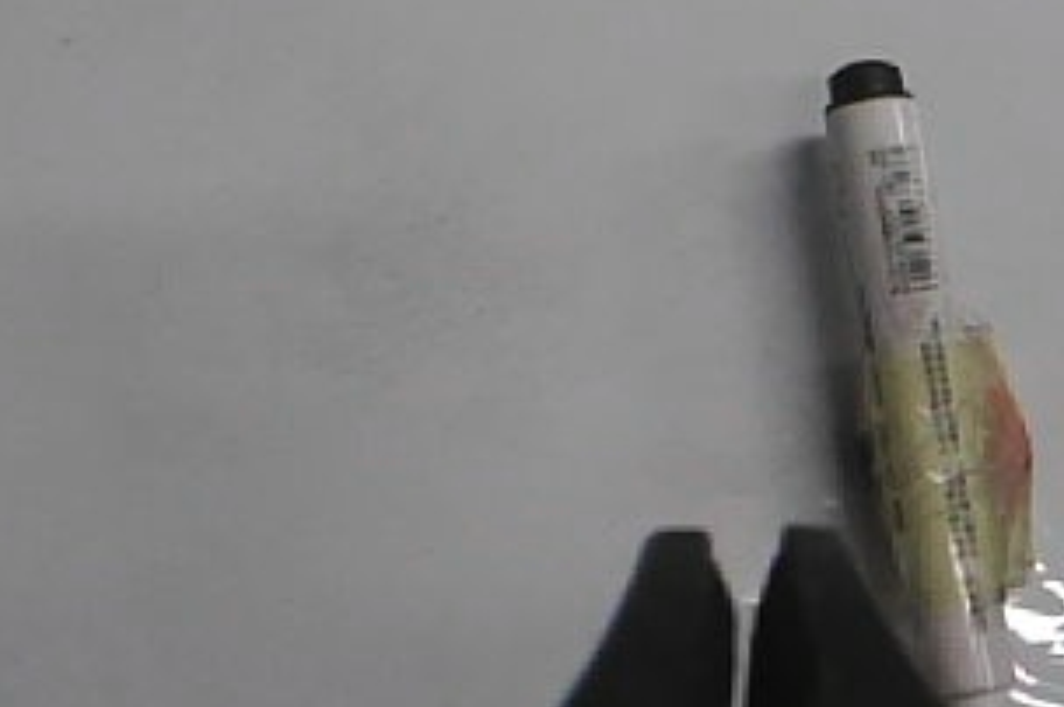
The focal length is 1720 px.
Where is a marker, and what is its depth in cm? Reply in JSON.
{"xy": [946, 428], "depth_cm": 28.4}
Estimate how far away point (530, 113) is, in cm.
31.1
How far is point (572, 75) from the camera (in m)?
0.313
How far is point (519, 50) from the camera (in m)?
0.313
